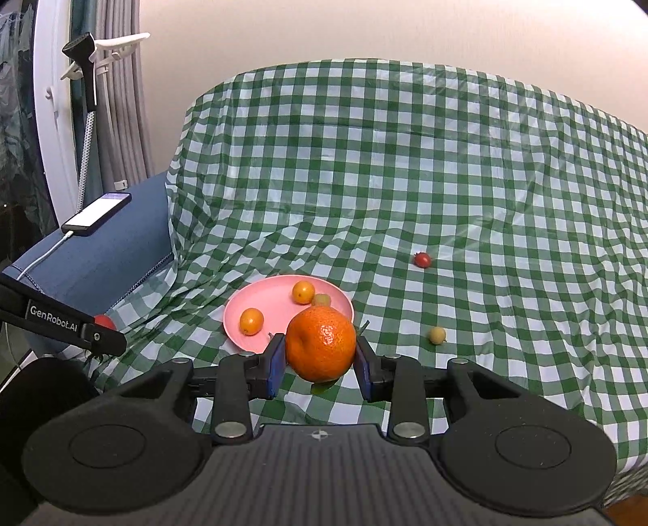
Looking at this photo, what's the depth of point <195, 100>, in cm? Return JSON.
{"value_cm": 72}
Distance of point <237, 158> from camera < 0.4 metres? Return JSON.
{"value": false}
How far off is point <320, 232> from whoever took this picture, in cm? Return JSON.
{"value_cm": 70}
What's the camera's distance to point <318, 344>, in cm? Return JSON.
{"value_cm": 13}
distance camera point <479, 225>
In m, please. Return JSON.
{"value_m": 0.60}
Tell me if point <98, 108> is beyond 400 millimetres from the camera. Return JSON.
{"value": true}
